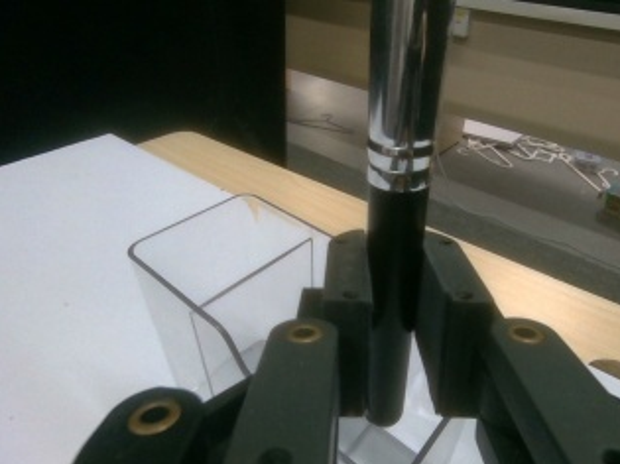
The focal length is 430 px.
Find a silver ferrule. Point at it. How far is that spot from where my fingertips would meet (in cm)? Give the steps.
Where the fingertips would meet: at (383, 269), depth ≈ 11.2 cm
Silver ferrule: at (410, 22), depth ≈ 5.6 cm
Ahead = object depth - fingertip depth = 5.6 - 11.2 = -5.6 cm
Right of the fingertips ≈ -0.1 cm
Down from the fingertips ≈ -3.7 cm
Straight-line distance = sqrt(ahead^2 + right^2 + down^2) = sqrt((-5.6)^2 + (-0.1)^2 + (-3.7)^2) = 6.7 cm
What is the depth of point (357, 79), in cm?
177.8
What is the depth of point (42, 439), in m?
0.202
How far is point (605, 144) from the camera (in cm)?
131.7
